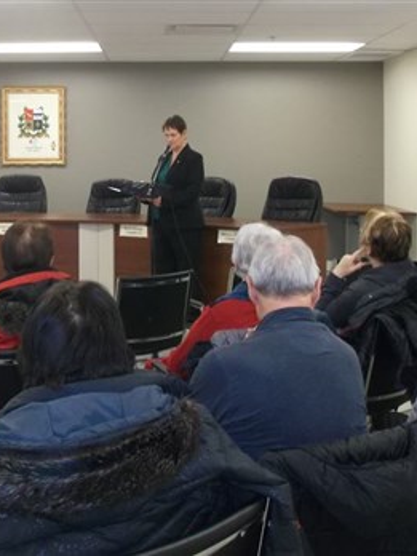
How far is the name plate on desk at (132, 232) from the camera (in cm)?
728.5
